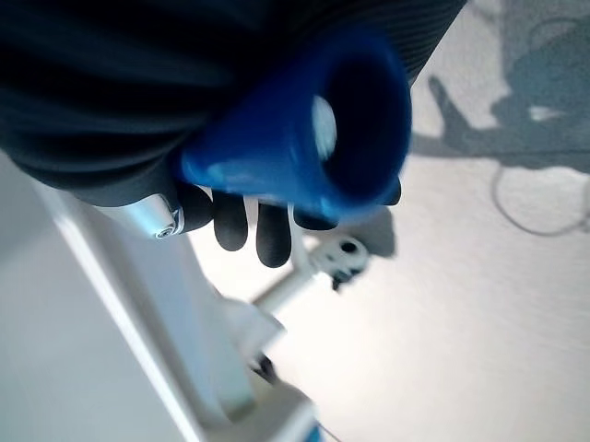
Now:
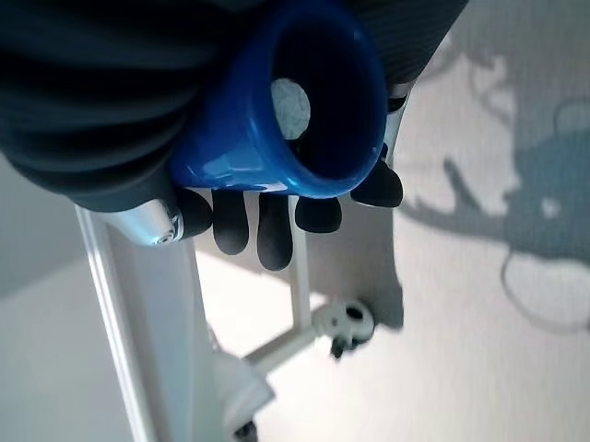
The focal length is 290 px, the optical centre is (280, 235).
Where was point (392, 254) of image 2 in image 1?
hidden
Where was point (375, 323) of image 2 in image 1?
[369, 254]
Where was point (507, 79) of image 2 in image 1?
out of view
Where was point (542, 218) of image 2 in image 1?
[530, 123]
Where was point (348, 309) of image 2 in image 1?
[342, 245]
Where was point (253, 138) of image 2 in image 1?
on the gripper
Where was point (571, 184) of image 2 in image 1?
[558, 84]
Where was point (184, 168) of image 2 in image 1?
on the gripper
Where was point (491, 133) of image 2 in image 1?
[476, 37]
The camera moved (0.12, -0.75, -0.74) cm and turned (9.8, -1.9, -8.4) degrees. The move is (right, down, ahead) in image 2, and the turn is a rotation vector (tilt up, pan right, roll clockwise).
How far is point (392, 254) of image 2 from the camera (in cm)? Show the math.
Same point in image 1: hidden, so can't triangulate
Estimated depth ≈ 56.0 cm
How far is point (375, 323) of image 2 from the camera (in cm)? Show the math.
Same point in image 1: (369, 254)
Lens distortion: small
With the camera's turn undone = (369, 254) rotated by (-9.8, 1.9, 8.4) degrees = (375, 319)
Disparity in y = 319 - 323 = -4 px, too small to triangulate
Estimated depth ≈ 61.0 cm
